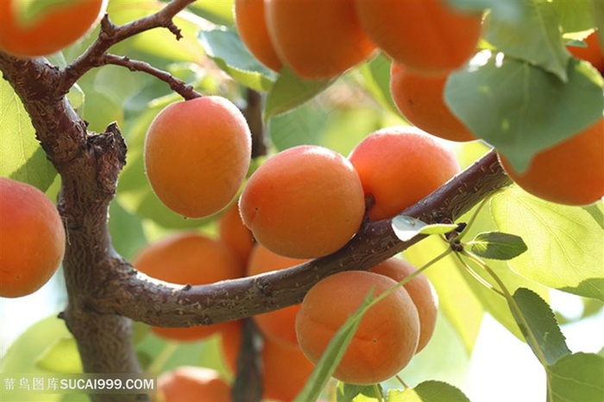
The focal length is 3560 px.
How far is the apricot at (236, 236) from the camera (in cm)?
154.5
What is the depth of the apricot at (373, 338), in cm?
130.1
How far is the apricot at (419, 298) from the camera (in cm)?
135.3
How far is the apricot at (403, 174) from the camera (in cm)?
134.8
